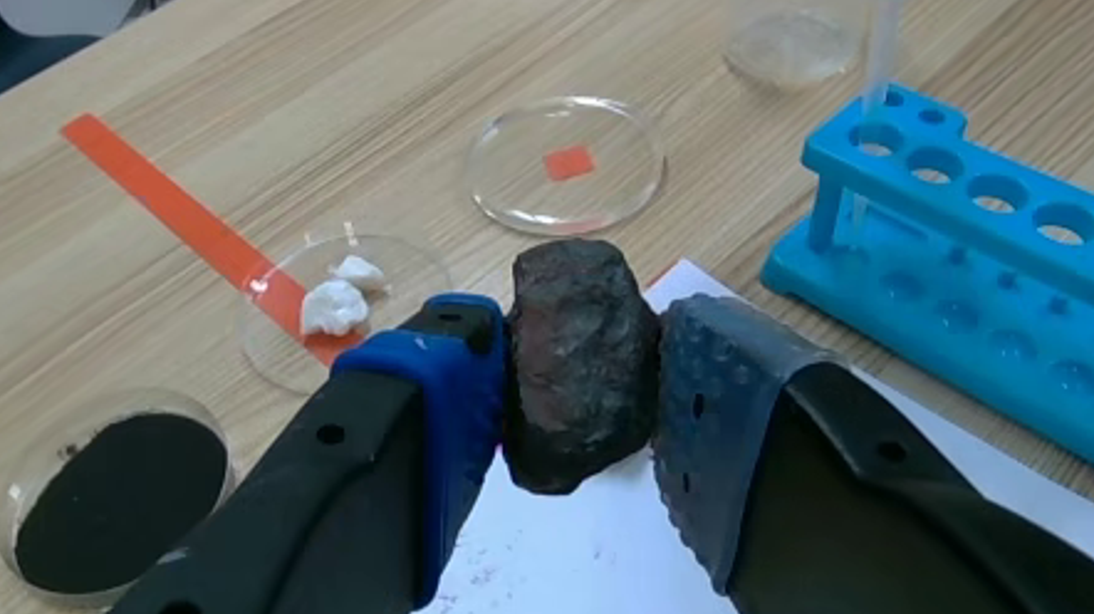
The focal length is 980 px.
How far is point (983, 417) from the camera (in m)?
0.342
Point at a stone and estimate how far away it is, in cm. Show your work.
Location: (580, 325)
Edge pixels: (509, 366), (655, 369)
Apparent size = √((655 - 509)² + (369 - 366)²) = 146 px
Actual size ≈ 2.2 cm
Distance = focal length · actual size / apparent size = 980 · 2.2 / 146 = 14.8 cm
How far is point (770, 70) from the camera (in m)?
0.474
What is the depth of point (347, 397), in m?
0.113
